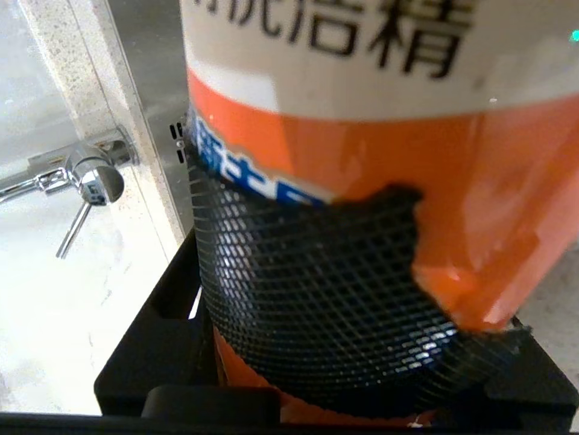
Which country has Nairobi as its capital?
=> Kenya
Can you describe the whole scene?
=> A close-up view shows a large orange and white container with Chinese characters on it, held above a dark gripper. Black mesh covers part of the container. On the left there is a chrome faucet by a pale, speckled surface.
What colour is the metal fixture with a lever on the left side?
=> It is shiny silver.
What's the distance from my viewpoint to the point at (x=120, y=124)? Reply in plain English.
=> Close to 0.433 m.
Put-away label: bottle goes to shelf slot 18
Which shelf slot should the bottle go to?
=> The bottle should go to shelf slot 18.
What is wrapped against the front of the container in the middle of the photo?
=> A piece of black mesh is against the front of the container.
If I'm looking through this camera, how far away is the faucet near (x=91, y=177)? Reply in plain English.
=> The faucet near (x=91, y=177) sits about 0.391 m away.
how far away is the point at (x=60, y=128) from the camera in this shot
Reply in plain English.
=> 0.447 m, roughly.
